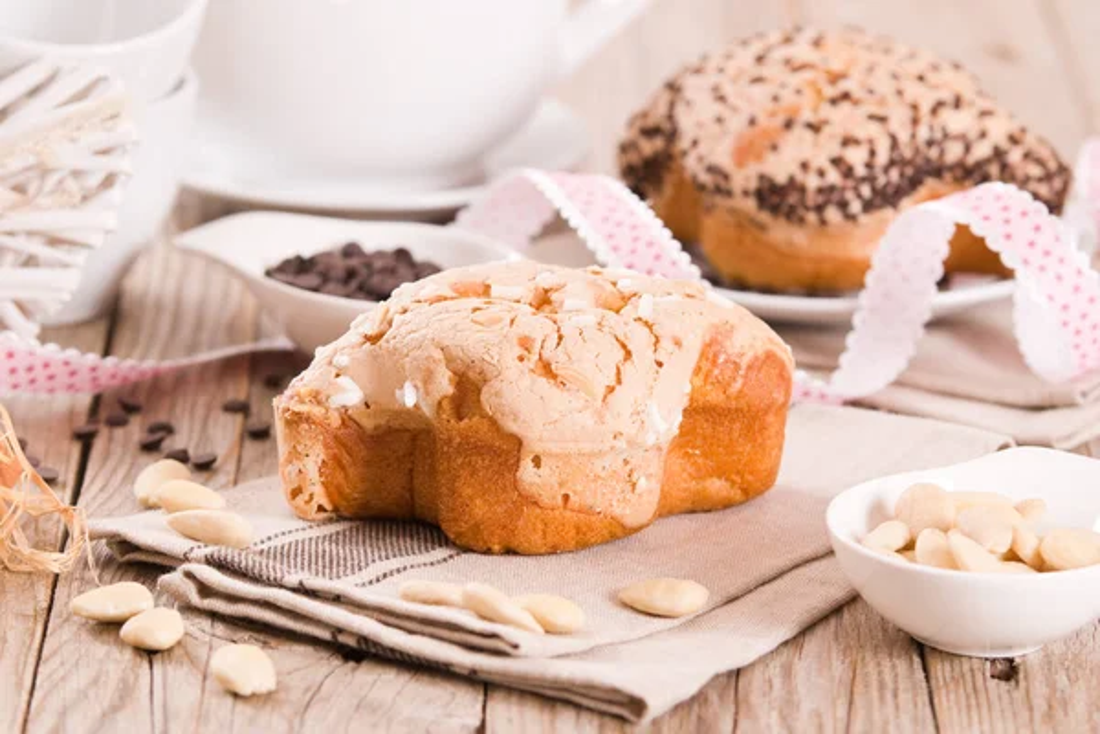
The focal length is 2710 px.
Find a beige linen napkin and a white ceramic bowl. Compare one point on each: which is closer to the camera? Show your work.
Beige linen napkin: at (620, 641), depth ≈ 67.4 cm
White ceramic bowl: at (316, 237), depth ≈ 89.6 cm
Depths: 67.4 < 89.6
Closer: beige linen napkin
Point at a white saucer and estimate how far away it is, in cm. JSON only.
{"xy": [319, 195], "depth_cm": 96.9}
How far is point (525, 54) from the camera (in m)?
0.993
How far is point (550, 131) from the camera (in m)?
1.069
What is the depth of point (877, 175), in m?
0.884
